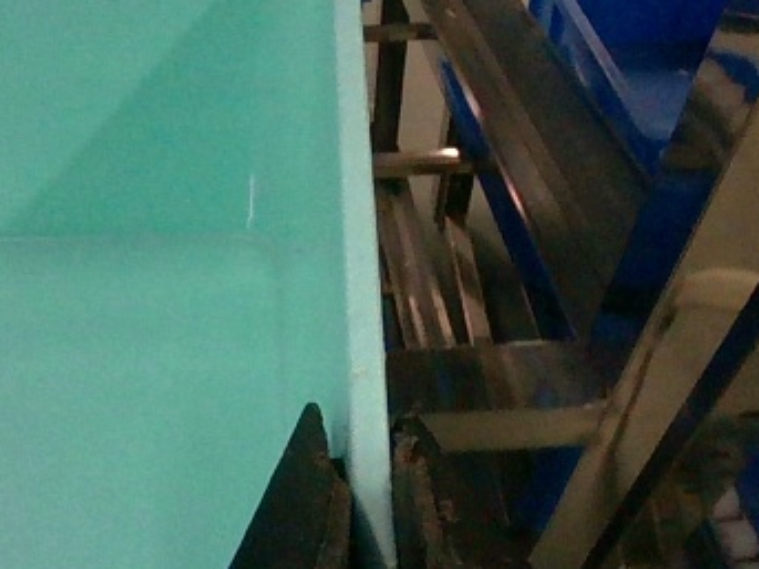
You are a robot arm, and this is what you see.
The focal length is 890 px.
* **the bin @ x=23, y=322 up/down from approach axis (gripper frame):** 5.2 cm down
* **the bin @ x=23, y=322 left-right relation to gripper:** Left
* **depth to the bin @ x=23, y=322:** 20.5 cm
